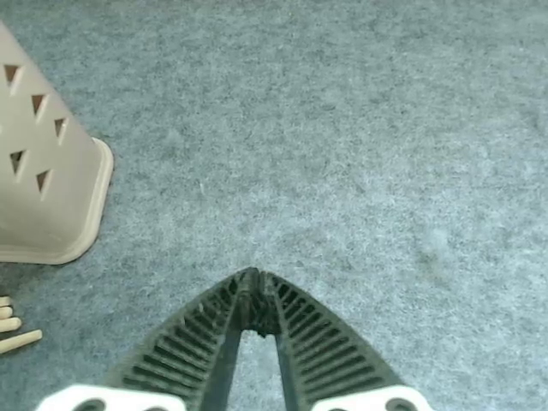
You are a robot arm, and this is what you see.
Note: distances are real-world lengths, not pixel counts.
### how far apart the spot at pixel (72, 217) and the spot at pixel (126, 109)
7.9 centimeters

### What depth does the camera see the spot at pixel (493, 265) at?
18.9 centimeters

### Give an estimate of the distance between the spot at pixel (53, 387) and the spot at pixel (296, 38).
23.2 centimeters

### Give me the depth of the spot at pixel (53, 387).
16.9 centimeters

